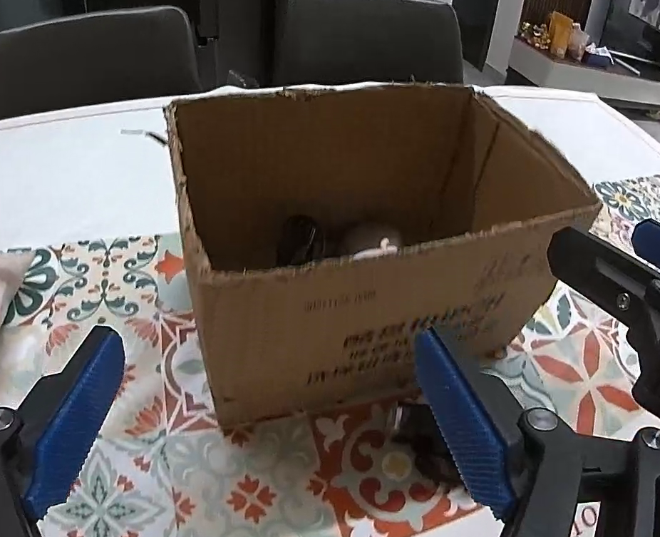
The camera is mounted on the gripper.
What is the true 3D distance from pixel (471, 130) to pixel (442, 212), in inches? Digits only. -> 3.4
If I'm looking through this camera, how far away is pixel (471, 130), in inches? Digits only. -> 12.7
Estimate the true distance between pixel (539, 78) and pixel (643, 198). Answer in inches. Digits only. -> 86.3
